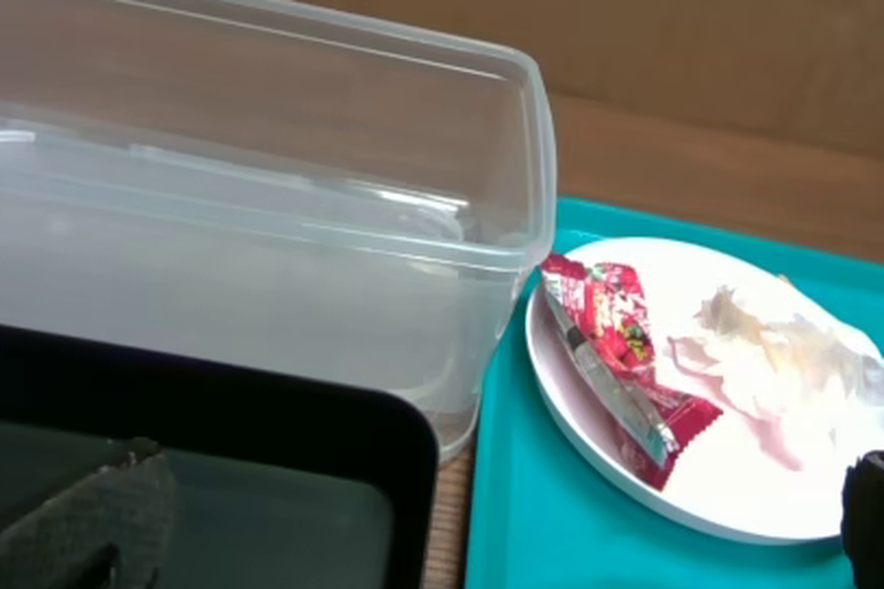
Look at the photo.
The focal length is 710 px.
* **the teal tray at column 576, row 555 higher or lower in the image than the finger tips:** lower
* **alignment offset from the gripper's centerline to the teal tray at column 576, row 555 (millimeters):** 24 to the right, then 152 down
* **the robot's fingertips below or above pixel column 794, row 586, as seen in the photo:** above
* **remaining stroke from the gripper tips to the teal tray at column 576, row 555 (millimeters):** 112
